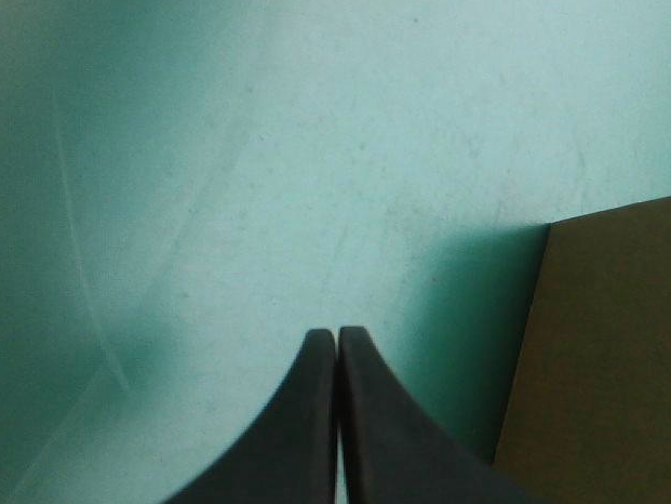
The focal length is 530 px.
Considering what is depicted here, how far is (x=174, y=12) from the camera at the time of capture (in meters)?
0.233

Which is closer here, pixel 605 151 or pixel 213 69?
pixel 213 69

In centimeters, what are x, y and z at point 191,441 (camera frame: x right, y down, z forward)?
(-5.8, 7.6, 22.0)

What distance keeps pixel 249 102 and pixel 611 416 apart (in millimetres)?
211

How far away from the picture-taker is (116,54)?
0.219 metres

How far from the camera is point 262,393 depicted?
23.6 centimetres

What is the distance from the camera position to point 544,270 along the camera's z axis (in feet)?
1.061

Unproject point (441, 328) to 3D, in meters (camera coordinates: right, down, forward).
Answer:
(0.056, 0.040, 0.287)

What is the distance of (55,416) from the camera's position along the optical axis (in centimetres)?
19.8

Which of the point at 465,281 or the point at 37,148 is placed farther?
the point at 465,281

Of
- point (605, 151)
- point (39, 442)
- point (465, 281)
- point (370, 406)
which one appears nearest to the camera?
point (370, 406)

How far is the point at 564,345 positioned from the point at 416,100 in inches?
5.97

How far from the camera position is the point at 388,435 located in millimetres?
77

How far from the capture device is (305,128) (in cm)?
25.9

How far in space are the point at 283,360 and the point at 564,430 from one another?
0.134m

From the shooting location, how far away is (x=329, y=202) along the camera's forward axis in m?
0.261

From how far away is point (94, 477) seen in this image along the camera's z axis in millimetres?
202

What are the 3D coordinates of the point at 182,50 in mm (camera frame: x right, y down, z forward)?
(-68, -89, 233)

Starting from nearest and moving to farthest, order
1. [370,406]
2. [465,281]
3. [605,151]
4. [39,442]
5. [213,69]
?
[370,406] → [39,442] → [213,69] → [465,281] → [605,151]

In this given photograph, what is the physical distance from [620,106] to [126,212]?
347mm

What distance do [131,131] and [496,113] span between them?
0.700 feet

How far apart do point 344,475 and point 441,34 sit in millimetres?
272

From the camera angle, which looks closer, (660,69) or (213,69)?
(213,69)
